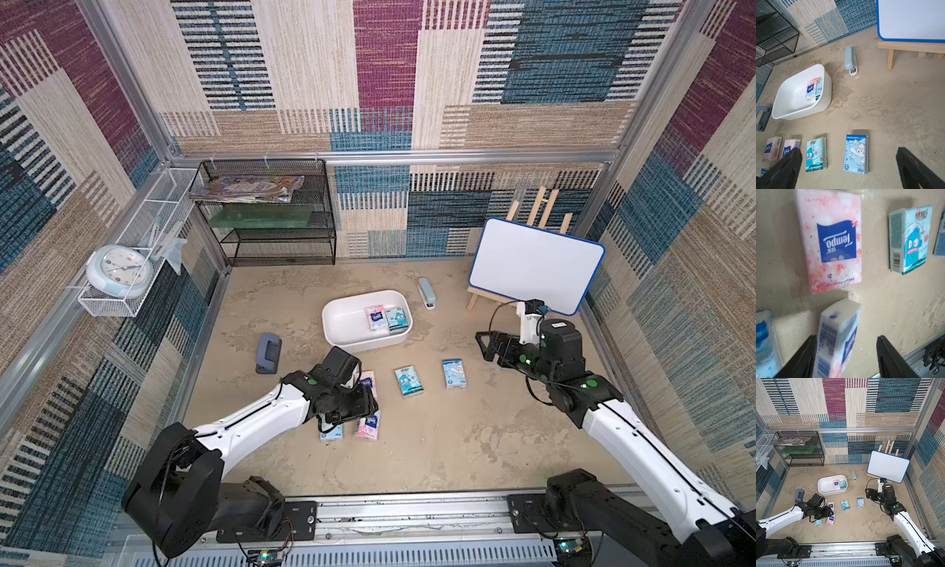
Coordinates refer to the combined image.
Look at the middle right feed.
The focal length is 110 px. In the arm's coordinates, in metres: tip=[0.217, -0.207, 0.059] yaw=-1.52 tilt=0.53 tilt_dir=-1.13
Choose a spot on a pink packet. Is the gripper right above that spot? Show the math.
Pink packet: at (837, 336)
Where the gripper would land: (845, 336)
Gap right in the picture: about -0.008 m
Gap up in the picture: about 0.004 m
Picture right, in the arm's axes = (cos(yaw), sin(yaw)) = (cos(-1.52), sin(-1.52)) = (0.051, -0.999)
Picture up, in the arm's axes = (-sin(yaw), cos(yaw)) = (0.999, 0.051)
Move = gap right * picture right + gap up * picture up = -0.008 * (0.051, -0.999) + 0.004 * (0.999, 0.051) = (0.004, 0.008) m
New position = tip + move = (0.217, -0.207) + (0.004, 0.008) = (0.221, -0.199) m
Length of the move = sqrt(0.004^2 + 0.008^2) = 0.009 m
Lined up (within 0.02 m)? 0.009 < 0.02, so yes
